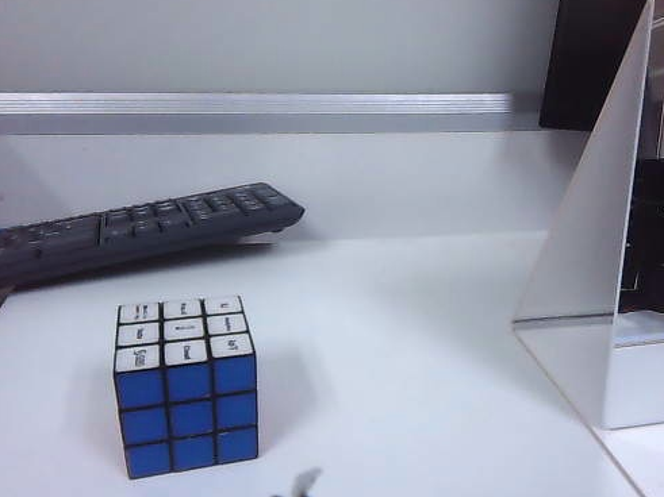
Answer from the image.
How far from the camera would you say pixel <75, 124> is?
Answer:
About 22.4 in.
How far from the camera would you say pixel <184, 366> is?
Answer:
About 10.1 in.
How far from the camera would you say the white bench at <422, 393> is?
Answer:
About 12.9 in.
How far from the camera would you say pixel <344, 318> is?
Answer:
About 15.9 in.
